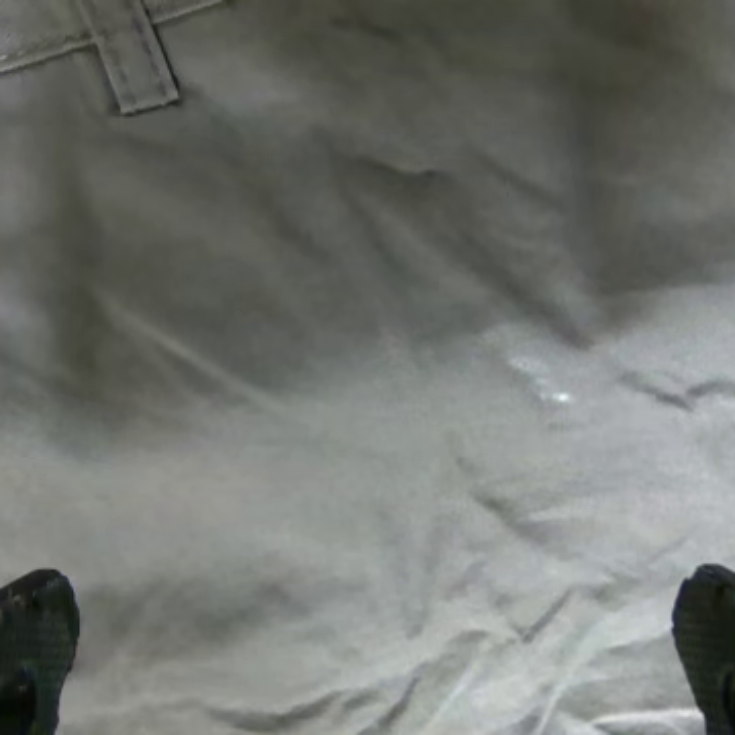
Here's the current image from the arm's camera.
Query: Is the gripper's aim off the grey cloth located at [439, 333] by no more than 0.9 cm? (yes/no)
Result: No
Query: Teleop check — nudging the hand 11 cm forward, would it still be short of the grey cloth? (yes/no)
Result: No
